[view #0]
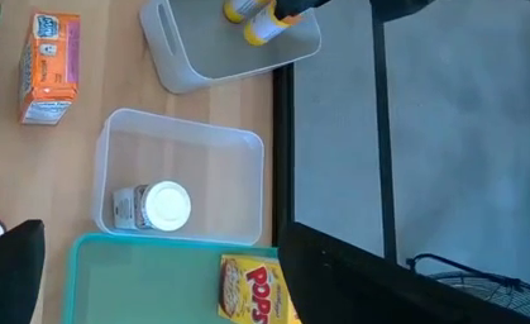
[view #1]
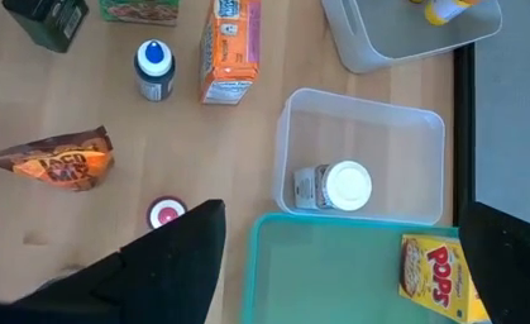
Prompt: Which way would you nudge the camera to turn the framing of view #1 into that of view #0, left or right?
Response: right

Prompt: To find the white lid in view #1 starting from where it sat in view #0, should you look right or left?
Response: right

